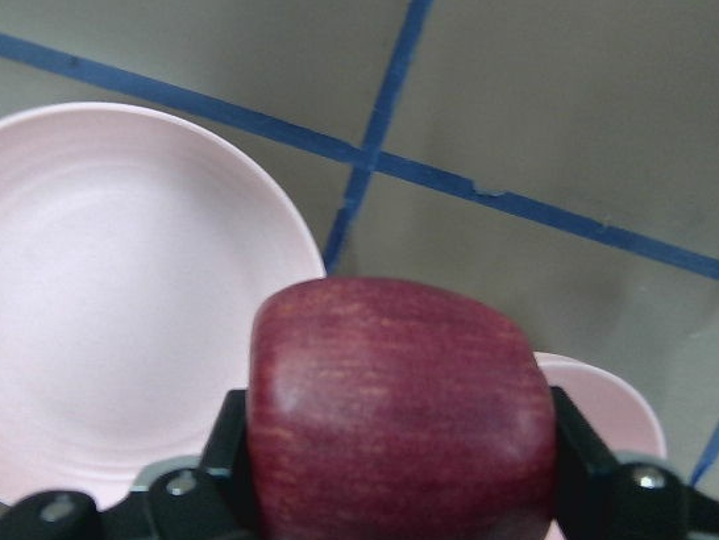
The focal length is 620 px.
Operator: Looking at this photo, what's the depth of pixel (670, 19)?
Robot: approx. 29.2 centimeters
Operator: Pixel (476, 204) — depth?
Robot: approx. 30.4 centimeters
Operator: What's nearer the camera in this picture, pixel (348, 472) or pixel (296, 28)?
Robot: pixel (348, 472)
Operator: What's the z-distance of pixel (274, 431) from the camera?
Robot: approx. 12.1 centimeters
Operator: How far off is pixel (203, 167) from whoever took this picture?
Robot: approx. 26.8 centimeters
